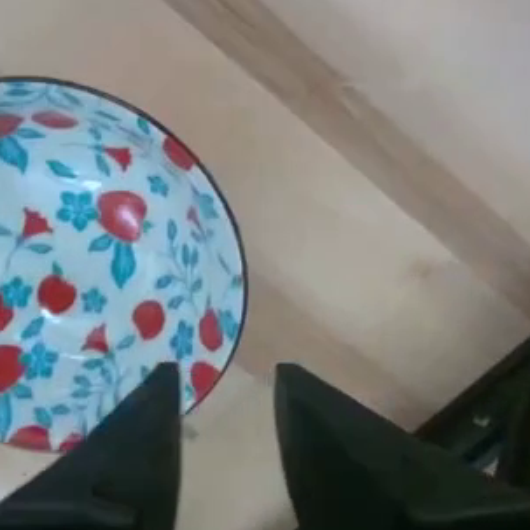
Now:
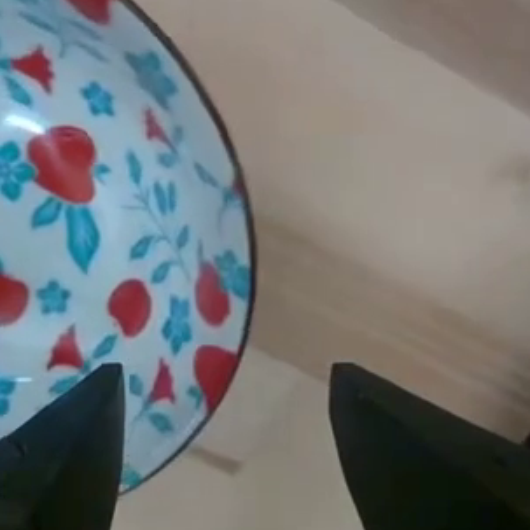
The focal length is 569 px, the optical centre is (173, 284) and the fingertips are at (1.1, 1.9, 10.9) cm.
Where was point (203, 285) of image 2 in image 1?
[206, 322]
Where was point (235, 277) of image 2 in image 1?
[229, 327]
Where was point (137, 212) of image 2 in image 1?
[166, 258]
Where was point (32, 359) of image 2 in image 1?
[71, 341]
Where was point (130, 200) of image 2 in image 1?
[163, 249]
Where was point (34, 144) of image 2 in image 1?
[103, 197]
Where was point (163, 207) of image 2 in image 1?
[186, 261]
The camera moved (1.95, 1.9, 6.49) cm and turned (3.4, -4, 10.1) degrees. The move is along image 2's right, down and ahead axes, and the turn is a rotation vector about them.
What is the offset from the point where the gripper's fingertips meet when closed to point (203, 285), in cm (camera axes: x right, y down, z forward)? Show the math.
Match in image 1: (206, 322)
Lens distortion: small
Corrected for the turn = (206, 322) rotated by (-3.4, 4, -10.1) degrees = (255, 346)
Shift in y = 346 - 285 = 61 px
Pixels from centre = 346 - 284 = 62 px
Depth = (focal length * move down - pixels from centre * move ahead) / shift = (569 * 1.9 - 62 * 6.49) / 61 = (1081.1 - 402.38) / 61 = 678.72 / 61 = 11.1 cm
Right of the camera = (x - centre x) * depth / focal length = (203 - 173) * 11.1 / 569 = 0.6 cm
Down from the camera = (y - centre y) * depth / focal length = (285 - 284) * 11.1 / 569 = 0.0 cm
Offset = (right, down, depth) - fingertips = (0.6, 0.0, 11.1) - (1.1, 1.9, 10.9) = (-0.5, -1.9, 0.2) cm
Between the fingers? maybe
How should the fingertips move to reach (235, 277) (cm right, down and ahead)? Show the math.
Match in image 1: (229, 327)
Lens distortion: small
Corrected for the turn = (229, 327) rotated by (-3.4, 4, -10.1) degrees = (280, 347)
Shift in y = 347 - 277 = 70 px
Pixels from centre = 347 - 284 = 63 px
Depth = (focal length * move down - pixels from centre * move ahead) / shift = (569 * 1.9 - 63 * 6.49) / 70 = (1081.1 - 408.87) / 70 = 672.23 / 70 = 9.6 cm
Right of the camera = (x - centre x) * depth / focal length = (235 - 173) * 9.6 / 569 = 1.0 cm
Down from the camera = (y - centre y) * depth / focal length = (277 - 284) * 9.6 / 569 = -0.1 cm
Offset = (right, down, depth) - fingertips = (1.0, -0.1, 9.6) - (1.1, 1.9, 10.9) = (-0.1, -2.0, -1.3) cm
Between the fingers? no
